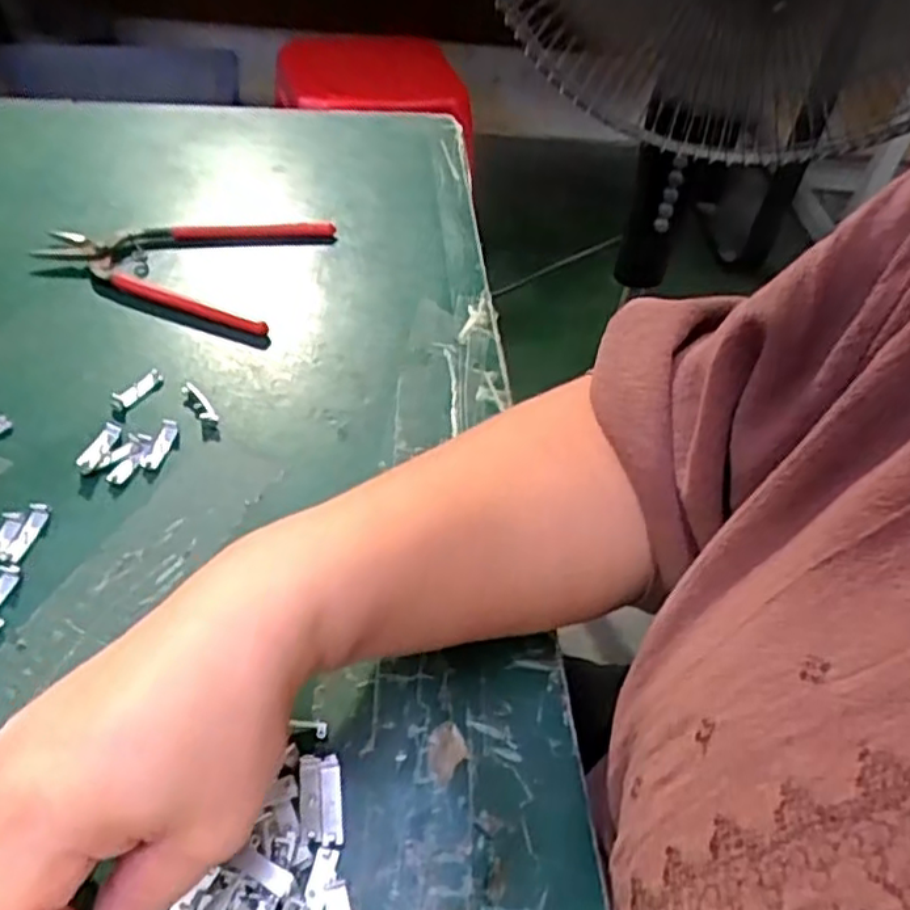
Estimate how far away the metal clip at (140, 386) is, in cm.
39.8
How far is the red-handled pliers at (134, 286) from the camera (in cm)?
47.5
